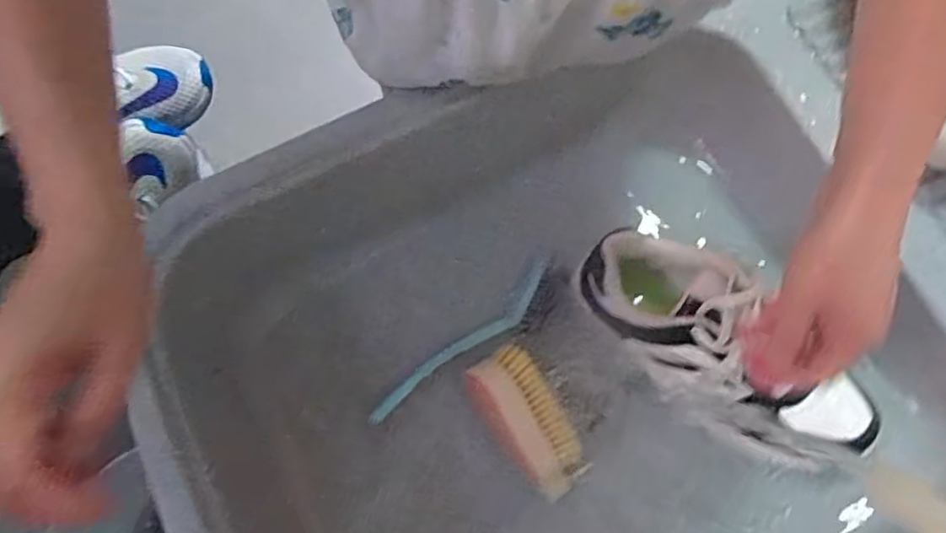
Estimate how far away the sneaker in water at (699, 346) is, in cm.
53.8
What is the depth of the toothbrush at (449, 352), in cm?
60.2
